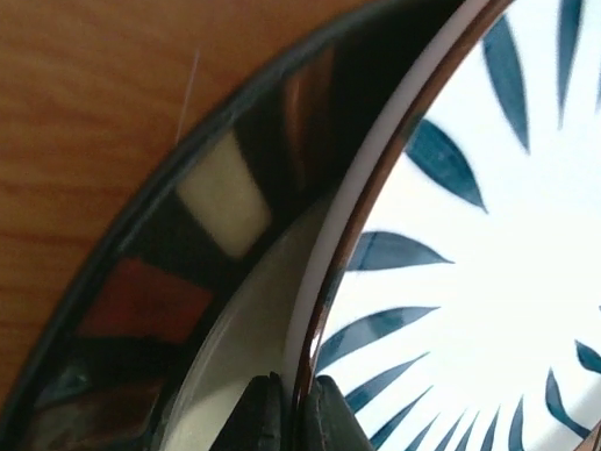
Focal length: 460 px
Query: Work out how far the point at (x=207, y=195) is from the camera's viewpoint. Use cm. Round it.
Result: 9cm.
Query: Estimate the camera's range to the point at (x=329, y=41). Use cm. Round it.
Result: 10cm.
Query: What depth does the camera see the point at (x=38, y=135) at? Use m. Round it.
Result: 0.07m.
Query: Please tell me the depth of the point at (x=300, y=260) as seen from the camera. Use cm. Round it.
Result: 11cm.
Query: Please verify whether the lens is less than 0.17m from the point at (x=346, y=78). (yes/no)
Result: Yes.
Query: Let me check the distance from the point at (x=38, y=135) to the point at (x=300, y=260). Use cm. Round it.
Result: 6cm.
